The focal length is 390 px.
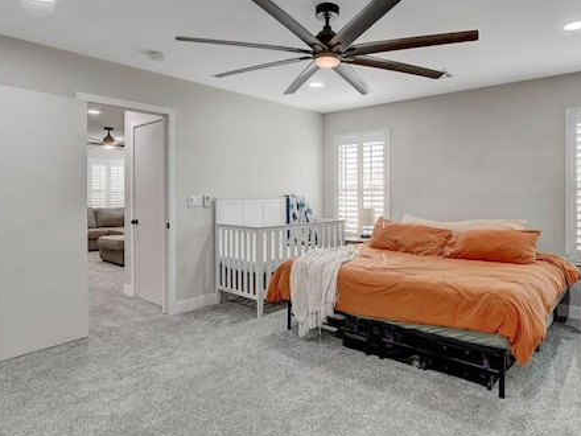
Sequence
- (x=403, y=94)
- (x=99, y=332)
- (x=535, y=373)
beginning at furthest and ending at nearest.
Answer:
(x=403, y=94) → (x=99, y=332) → (x=535, y=373)

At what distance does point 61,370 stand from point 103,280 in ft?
11.3

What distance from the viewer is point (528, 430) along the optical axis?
2085 mm

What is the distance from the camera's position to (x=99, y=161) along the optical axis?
10294 mm

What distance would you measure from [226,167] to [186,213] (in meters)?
0.80

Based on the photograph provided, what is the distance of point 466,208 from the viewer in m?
4.72

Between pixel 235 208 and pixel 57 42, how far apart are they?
2.45 metres

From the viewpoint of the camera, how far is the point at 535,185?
4147 mm

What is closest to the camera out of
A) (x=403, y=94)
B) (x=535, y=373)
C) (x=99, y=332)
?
(x=535, y=373)

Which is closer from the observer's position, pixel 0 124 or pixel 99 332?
pixel 0 124

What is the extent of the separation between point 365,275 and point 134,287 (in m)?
3.43

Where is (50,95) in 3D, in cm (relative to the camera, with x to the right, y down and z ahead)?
(-202, -105, 357)

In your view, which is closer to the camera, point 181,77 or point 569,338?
point 569,338

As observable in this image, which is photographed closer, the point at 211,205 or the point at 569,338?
the point at 569,338

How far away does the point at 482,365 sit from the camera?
264 cm

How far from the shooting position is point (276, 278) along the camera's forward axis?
3806mm

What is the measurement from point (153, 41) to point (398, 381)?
3.32 meters

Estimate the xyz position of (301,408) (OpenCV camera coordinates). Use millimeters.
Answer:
(81, 1161, 2451)

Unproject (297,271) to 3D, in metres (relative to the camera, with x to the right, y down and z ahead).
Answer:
(0.08, 0.47, 3.55)

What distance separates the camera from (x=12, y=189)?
341 centimetres

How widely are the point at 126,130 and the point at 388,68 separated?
12.8 ft

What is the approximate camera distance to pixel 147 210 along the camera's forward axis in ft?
16.5

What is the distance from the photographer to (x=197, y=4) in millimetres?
2706
